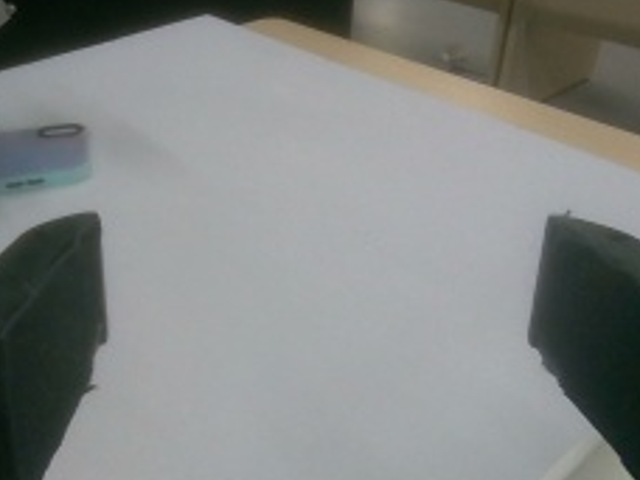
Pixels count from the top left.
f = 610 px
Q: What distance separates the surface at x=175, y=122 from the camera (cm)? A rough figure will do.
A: 47
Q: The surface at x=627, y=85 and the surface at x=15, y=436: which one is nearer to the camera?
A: surface at x=15, y=436
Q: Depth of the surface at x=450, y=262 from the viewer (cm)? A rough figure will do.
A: 34
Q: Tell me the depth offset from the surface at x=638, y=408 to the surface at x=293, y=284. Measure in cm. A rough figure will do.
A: 24
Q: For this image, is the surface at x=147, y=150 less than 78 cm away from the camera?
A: Yes
